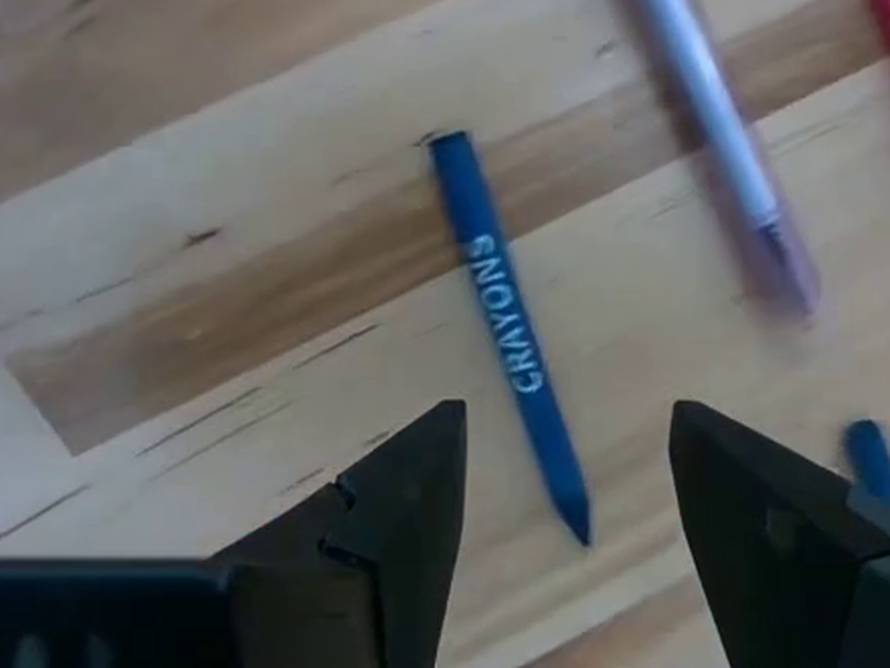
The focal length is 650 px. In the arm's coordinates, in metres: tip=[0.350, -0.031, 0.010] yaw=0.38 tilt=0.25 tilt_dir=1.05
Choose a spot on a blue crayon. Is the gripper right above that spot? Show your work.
Blue crayon: pixel (512, 372)
Where the gripper would land: (550, 395)
Error right in the picture ~ -0.008 m
Error up in the picture ~ 0.005 m
Picture right, in the arm's axes = (cos(yaw), sin(yaw)) = (cos(0.38), sin(0.38)) = (0.929, 0.371)
Picture up, in the arm's axes = (-sin(yaw), cos(yaw)) = (-0.371, 0.929)
Move = error right * picture right + error up * picture up = -0.008 * (0.929, 0.371) + 0.005 * (-0.371, 0.929) = (-0.009, 0.002) m
Goal = tip + move = (0.350, -0.031) + (-0.009, 0.002) = (0.341, -0.029) m
Length of the move = sqrt((-0.009)**2 + 0.002**2) = 0.009 m
Lined up (within 0.02 m)? 0.009 < 0.02, so yes
